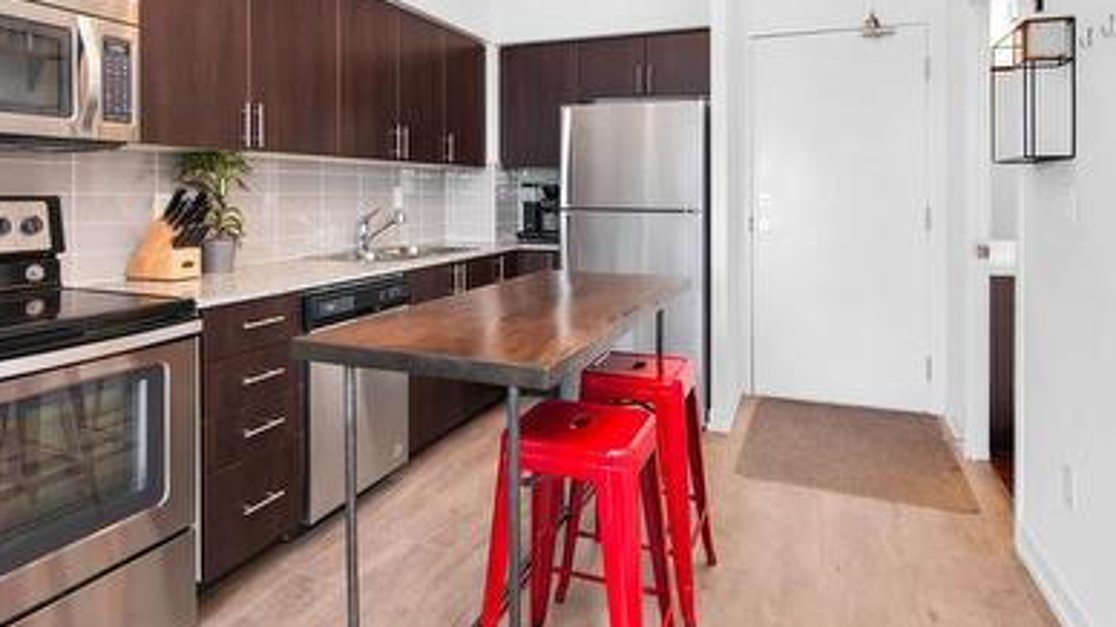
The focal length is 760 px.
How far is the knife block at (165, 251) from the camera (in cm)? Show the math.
Edge pixels: (127, 262), (202, 262)
Physical size ≈ 24.9 cm
Size in pixels = 202 - 127 = 75 px
Depth = focal length × physical size / size in pixels = 760 × 24.9 / 75 = 252.3 cm
